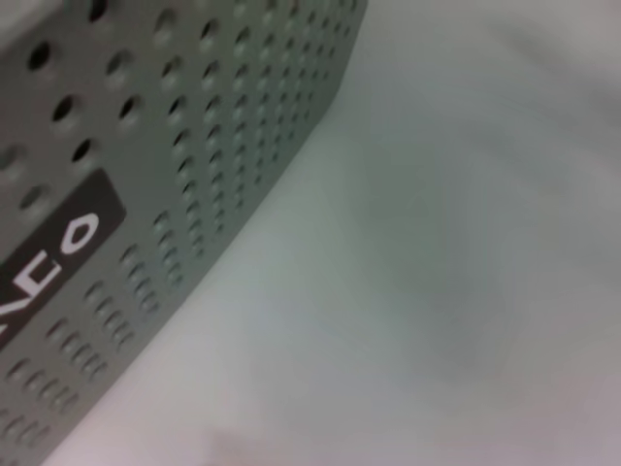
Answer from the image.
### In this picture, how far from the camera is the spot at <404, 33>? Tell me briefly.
The camera is separated from the spot at <404, 33> by 26.5 cm.

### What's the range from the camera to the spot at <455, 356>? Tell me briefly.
The spot at <455, 356> sits 21.0 cm from the camera.

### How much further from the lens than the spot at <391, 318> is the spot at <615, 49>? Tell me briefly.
In this image, the spot at <615, 49> is behind the spot at <391, 318> by roughly 6.4 cm.

